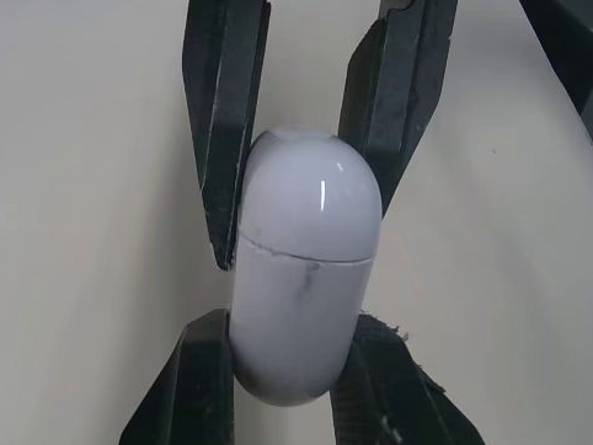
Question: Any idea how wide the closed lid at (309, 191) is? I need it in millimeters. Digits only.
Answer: 20

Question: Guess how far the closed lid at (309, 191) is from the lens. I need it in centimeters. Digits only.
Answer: 6.6

